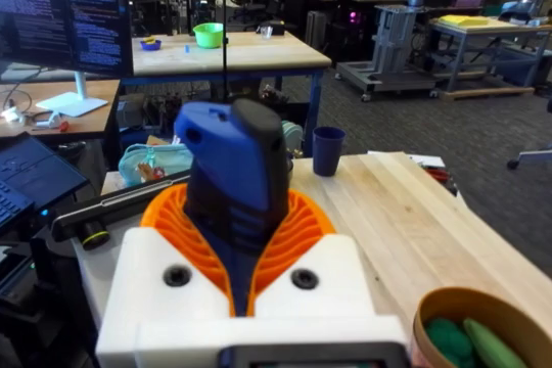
The bucket at [208, 31] sits 2.46 metres from the camera.
The real width of the bucket at [208, 31] is roughly 0.17 metres.
